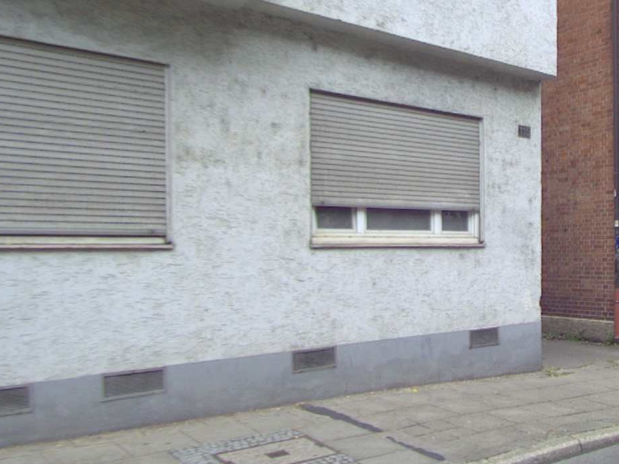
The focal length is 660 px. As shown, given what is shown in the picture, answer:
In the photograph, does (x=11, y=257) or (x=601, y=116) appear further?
(x=601, y=116)

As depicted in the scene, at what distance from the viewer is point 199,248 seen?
20.4 ft

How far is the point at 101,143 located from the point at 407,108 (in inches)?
129

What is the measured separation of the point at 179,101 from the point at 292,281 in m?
1.91

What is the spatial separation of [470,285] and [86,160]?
4.42 m

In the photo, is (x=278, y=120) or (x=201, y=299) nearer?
(x=201, y=299)

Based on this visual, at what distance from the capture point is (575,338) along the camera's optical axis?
11219 mm

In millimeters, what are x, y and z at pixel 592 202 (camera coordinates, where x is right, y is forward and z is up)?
(5044, 11252, 530)

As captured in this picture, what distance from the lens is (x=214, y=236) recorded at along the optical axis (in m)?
6.33

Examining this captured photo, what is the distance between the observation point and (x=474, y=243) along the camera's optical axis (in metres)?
7.91

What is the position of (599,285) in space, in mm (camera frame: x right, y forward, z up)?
(5125, 11100, -919)

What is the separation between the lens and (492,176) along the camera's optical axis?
26.7 ft

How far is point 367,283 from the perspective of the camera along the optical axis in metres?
7.15

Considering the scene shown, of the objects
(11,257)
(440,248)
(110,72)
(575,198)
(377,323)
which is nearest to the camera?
(11,257)

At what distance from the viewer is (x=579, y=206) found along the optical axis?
1151cm

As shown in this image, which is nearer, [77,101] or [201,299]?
[77,101]

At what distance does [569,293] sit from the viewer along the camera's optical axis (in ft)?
38.4

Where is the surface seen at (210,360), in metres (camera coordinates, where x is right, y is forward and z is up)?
(-0.87, 6.24, -1.13)

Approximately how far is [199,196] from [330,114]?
163 cm

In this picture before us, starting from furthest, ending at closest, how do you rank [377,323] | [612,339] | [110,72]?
[612,339] → [377,323] → [110,72]

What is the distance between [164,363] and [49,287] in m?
1.09

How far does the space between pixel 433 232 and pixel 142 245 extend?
3.32m

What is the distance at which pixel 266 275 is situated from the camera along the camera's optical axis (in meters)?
6.57
